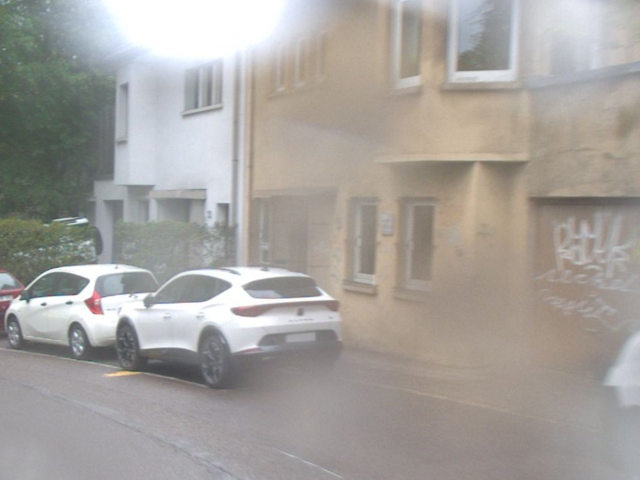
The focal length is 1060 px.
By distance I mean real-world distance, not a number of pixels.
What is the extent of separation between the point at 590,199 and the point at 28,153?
25.7 meters

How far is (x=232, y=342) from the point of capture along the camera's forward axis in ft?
44.4

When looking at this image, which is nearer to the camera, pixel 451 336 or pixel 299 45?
pixel 451 336

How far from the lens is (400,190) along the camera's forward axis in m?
16.7

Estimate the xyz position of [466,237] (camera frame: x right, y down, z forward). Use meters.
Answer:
(2.04, -0.03, 15.07)

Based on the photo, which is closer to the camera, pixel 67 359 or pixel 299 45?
pixel 67 359

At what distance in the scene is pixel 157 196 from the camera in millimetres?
25266

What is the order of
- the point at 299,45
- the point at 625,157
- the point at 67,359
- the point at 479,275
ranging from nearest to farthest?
1. the point at 625,157
2. the point at 479,275
3. the point at 67,359
4. the point at 299,45

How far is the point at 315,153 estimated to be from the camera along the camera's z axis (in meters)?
19.4

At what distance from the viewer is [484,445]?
949 centimetres

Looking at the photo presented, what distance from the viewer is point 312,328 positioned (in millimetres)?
13751

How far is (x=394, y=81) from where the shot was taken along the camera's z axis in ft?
52.9

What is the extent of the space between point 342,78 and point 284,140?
8.15 feet

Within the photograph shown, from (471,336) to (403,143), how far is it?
2852 millimetres

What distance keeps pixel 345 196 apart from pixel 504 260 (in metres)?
4.04

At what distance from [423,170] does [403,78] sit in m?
1.35

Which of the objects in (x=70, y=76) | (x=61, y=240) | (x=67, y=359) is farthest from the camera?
(x=70, y=76)

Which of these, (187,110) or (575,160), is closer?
(575,160)

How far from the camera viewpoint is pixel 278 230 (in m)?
20.1

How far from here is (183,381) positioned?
1467cm

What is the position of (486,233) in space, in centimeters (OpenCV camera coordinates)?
(229, -8, 1493)

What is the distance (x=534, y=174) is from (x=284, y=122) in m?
7.06

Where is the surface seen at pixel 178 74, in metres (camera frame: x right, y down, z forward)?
(-3.45, -3.82, 25.81)
